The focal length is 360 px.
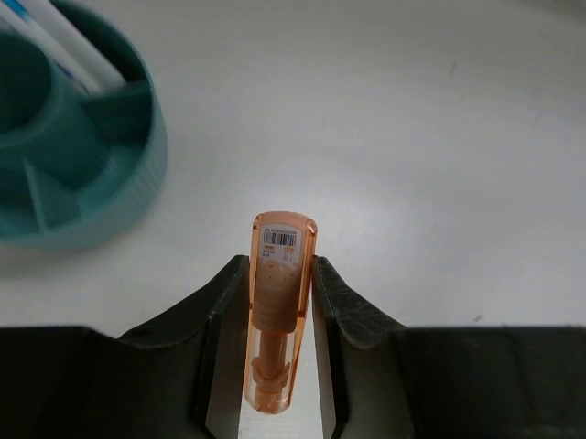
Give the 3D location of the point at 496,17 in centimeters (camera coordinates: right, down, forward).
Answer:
(23.6, -24.3, 41.5)

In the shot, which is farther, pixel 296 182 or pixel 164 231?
pixel 296 182

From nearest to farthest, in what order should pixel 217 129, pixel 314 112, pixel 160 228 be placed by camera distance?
pixel 160 228, pixel 217 129, pixel 314 112

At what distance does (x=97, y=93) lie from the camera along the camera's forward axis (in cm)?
22.6

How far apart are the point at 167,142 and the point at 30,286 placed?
0.15 m

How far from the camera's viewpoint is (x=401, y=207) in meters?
0.34

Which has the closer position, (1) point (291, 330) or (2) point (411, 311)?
(1) point (291, 330)

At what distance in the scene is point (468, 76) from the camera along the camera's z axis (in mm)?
391

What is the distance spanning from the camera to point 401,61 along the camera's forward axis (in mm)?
375

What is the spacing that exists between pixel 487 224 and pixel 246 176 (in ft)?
0.81

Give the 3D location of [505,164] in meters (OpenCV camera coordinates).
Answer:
(0.226, -0.065, 0.381)

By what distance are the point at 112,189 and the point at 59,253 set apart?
0.205 ft

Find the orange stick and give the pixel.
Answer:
(276, 320)

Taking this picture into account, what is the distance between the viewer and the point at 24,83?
21.0 centimetres

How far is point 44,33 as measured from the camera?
20.6 cm

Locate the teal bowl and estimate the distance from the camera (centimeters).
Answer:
(129, 206), 23.7 centimeters

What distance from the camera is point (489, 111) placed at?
1.275 feet

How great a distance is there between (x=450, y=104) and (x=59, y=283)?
0.40 m

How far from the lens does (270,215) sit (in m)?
0.14
